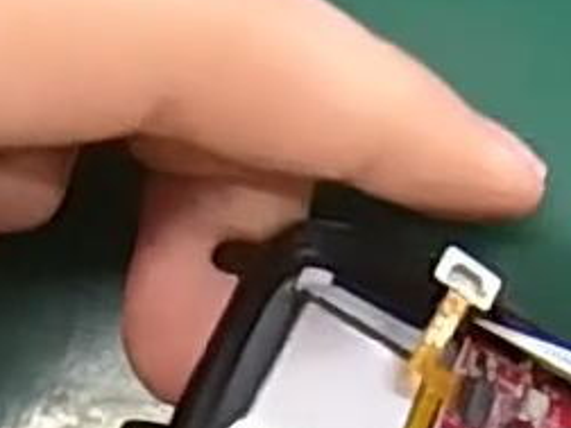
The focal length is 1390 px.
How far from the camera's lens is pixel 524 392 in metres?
0.14

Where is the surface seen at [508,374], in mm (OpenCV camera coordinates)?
(23, 17, 143)

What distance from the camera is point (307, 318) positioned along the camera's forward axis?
0.14 meters

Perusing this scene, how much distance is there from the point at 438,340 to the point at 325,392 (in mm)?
13

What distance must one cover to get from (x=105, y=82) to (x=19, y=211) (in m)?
0.04

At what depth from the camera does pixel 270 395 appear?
13.2 centimetres

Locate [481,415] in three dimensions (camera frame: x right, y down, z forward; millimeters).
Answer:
(20, 20, 139)

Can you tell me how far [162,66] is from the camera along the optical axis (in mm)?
110

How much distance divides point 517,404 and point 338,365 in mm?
19

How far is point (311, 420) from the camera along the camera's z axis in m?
0.13

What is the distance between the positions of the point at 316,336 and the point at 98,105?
40mm

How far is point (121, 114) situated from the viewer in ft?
0.36

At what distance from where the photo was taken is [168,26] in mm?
109

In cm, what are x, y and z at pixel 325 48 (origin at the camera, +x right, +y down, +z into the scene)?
(0.3, -1.4, 12.0)

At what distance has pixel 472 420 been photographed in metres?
0.14

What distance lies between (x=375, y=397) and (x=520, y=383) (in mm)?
16

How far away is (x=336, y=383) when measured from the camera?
5.37 inches
